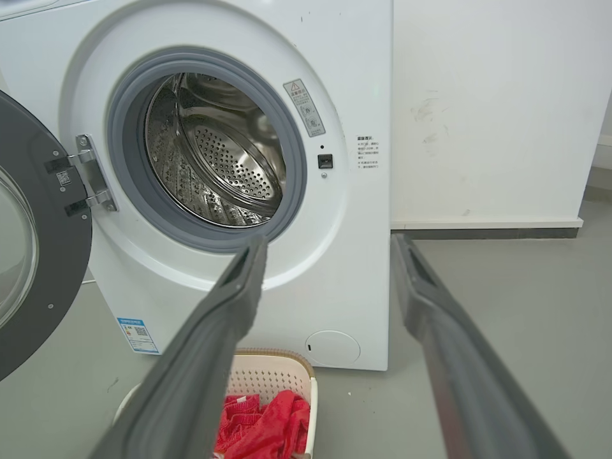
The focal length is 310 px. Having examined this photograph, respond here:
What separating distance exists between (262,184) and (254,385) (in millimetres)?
544

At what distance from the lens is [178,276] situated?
25.78 inches

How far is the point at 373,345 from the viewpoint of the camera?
64.0 centimetres

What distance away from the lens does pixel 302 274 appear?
0.58 metres

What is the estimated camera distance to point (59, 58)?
478 mm

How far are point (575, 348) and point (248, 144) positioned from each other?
3.142ft

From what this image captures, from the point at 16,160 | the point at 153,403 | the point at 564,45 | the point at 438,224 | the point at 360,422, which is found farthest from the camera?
the point at 438,224

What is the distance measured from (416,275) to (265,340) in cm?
64.6

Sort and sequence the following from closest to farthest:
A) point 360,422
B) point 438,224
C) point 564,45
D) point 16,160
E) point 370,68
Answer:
point 370,68 < point 16,160 < point 360,422 < point 564,45 < point 438,224

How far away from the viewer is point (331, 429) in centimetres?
61.1

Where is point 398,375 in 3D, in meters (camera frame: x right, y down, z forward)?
(0.203, 0.324, 0.692)

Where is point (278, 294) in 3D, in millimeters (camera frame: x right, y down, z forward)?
(-54, 126, 618)

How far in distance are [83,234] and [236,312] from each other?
60.3cm

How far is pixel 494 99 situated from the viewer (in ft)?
2.96

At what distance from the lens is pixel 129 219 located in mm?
624

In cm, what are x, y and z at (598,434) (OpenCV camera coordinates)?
(52.7, 37.1, 52.0)

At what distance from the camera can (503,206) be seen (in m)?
1.04

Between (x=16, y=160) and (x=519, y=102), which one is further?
(x=519, y=102)

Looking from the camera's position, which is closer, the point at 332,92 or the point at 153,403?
the point at 153,403

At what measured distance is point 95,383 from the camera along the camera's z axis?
78.0cm

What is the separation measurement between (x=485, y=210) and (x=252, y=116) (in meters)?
0.83

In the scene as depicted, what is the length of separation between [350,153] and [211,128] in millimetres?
576

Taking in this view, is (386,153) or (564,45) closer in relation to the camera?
(386,153)
